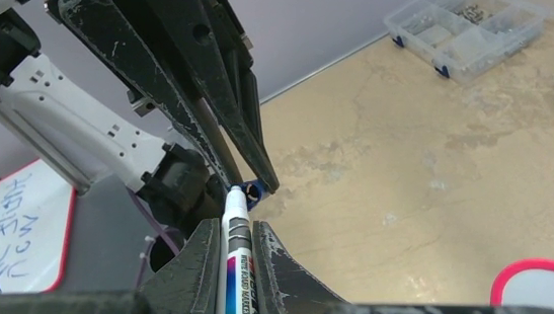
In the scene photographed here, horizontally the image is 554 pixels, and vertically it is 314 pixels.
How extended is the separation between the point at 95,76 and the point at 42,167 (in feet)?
1.12

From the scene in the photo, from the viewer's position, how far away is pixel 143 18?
0.19 m

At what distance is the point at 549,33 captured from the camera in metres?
0.61

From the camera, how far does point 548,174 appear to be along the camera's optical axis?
1.590ft

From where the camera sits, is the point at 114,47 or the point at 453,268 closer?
the point at 114,47

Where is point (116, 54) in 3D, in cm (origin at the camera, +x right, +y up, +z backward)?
(-7.1, 4.5, -18.8)

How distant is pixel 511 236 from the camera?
0.46 metres

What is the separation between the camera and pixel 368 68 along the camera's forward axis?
0.73m

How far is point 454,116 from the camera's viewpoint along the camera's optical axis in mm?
590

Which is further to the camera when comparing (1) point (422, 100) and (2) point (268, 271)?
(1) point (422, 100)

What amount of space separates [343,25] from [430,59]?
0.651 ft

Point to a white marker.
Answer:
[236, 300]

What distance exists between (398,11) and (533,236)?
1.429 feet

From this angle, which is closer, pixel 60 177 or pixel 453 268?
pixel 453 268

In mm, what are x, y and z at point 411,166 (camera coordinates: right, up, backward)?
(168, -12, -567)

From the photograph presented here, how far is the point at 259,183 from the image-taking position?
20.9 cm

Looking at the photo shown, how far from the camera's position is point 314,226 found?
1.866 ft

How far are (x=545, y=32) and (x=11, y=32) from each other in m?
0.68
